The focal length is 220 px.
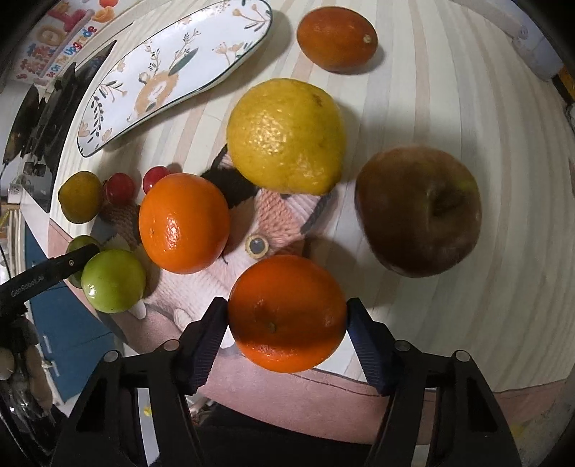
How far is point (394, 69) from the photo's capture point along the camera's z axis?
0.379ft

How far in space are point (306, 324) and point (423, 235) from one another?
0.060 m

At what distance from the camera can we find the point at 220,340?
0.097 m

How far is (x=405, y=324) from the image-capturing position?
0.404 ft

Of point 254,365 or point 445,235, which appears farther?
point 254,365

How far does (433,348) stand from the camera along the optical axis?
11.8cm

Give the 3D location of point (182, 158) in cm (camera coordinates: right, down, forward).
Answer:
(-8.3, -6.9, 15.5)

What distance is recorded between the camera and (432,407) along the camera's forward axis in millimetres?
116

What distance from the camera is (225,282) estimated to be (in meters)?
0.149

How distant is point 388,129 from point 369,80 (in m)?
0.044

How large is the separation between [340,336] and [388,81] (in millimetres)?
173

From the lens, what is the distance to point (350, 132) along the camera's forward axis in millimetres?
127

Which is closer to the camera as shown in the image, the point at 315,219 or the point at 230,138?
the point at 230,138

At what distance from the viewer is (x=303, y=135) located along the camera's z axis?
81mm

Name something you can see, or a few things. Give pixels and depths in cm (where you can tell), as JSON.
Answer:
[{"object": "lemon", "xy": [286, 135], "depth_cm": 8.1}, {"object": "dark orange fruit", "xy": [335, 38]}, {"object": "dark apple", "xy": [418, 210], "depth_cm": 7.3}]

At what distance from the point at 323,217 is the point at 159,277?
0.140 metres

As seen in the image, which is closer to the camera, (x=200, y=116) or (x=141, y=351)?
(x=200, y=116)

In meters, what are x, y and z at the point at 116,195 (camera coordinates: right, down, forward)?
(-0.149, -0.043, 0.151)
